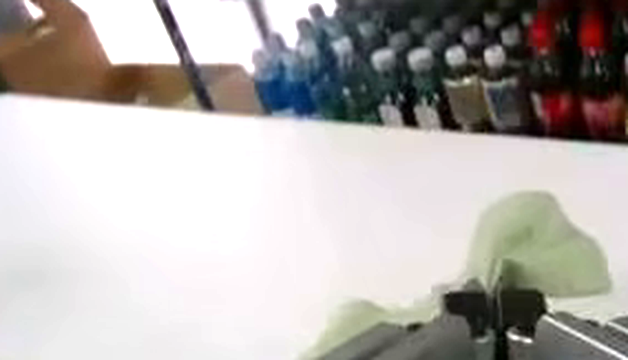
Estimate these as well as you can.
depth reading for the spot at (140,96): 272cm.
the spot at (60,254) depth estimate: 50cm.
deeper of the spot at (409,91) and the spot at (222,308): The spot at (409,91).
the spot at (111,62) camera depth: 296cm.
